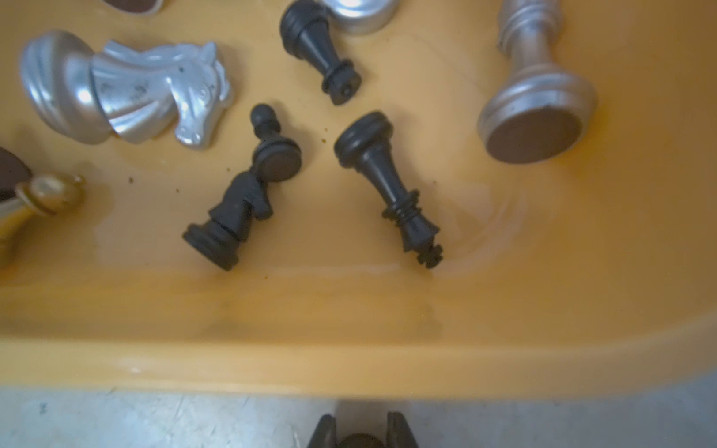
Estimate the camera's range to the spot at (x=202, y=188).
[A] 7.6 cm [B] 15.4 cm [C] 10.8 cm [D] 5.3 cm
[C] 10.8 cm
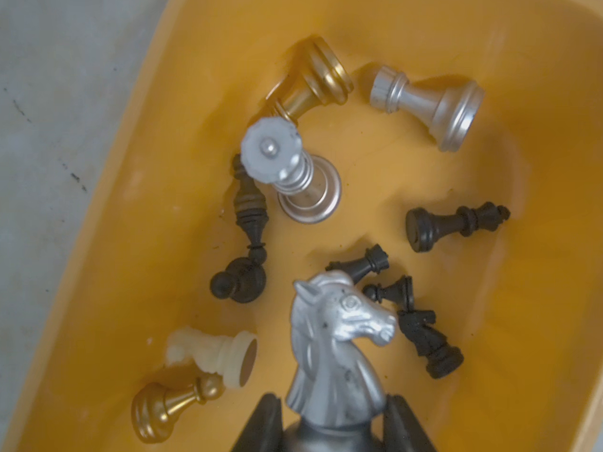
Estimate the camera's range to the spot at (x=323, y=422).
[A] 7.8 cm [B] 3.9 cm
[A] 7.8 cm
